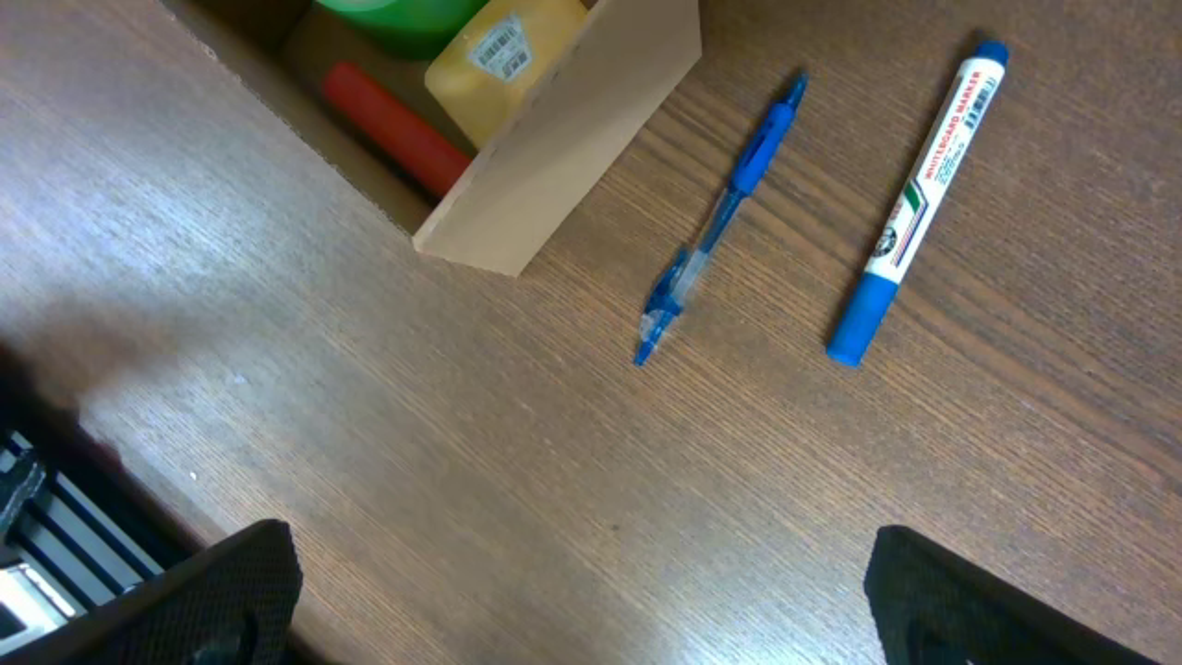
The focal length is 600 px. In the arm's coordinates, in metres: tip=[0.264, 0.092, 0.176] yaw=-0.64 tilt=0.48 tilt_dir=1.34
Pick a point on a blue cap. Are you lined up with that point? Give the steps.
Blue cap: at (876, 292)
Spot straight below the gripper: (670, 410)
Offset right in the image ≈ 0.086 m
Offset up in the image ≈ 0.053 m
Image right, in the arm's axes = (cos(yaw), sin(yaw)) = (cos(-0.64), sin(-0.64)) = (0.802, -0.597)
Image up, in the arm's axes = (-sin(yaw), cos(yaw)) = (0.597, 0.802)
Move = offset right × image right + offset up × image up = 0.086 × (0.802, -0.597) + 0.053 × (0.597, 0.802) = (0.101, -0.009) m
Target = tip + move = (0.264, 0.092) + (0.101, -0.009) = (0.365, 0.083) m
Length of the move = √(0.101² + (-0.009)²) = 0.101 m
Lined up (within 0.02 m)? 0.101 ≥ 0.02, so no
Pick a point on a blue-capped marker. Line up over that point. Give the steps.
Blue-capped marker: at (983, 71)
Spot straight below the gripper: (670, 410)
Offset right in the image ≈ 0.124 m
Offset up in the image ≈ 0.140 m
Image right, in the arm's axes = (cos(yaw), sin(yaw)) = (cos(-0.64), sin(-0.64)) = (0.802, -0.597)
Image up, in the arm's axes = (-sin(yaw), cos(yaw)) = (0.597, 0.802)
Move = offset right × image right + offset up × image up = 0.124 × (0.802, -0.597) + 0.140 × (0.597, 0.802) = (0.183, 0.038) m
Target = tip + move = (0.264, 0.092) + (0.183, 0.038) = (0.447, 0.130) m
Length of the move = √(0.183² + 0.038²) = 0.187 m
Lined up before the move (within 0.02 m)? 0.187 ≥ 0.02, so no
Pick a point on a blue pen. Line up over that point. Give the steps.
Blue pen: at (671, 294)
Spot straight below the gripper: (670, 410)
Offset right in the image ≈ 0.001 m
Offset up in the image ≈ 0.053 m
Image right, in the arm's axes = (cos(yaw), sin(yaw)) = (cos(-0.64), sin(-0.64)) = (0.802, -0.597)
Image up, in the arm's axes = (-sin(yaw), cos(yaw)) = (0.597, 0.802)
Move = offset right × image right + offset up × image up = 0.001 × (0.802, -0.597) + 0.053 × (0.597, 0.802) = (0.032, 0.042) m
Target = tip + move = (0.264, 0.092) + (0.032, 0.042) = (0.296, 0.134) m
Length of the move = √(0.032² + 0.042²) = 0.053 m
Lined up before the move (within 0.02 m)? 0.053 ≥ 0.02, so no
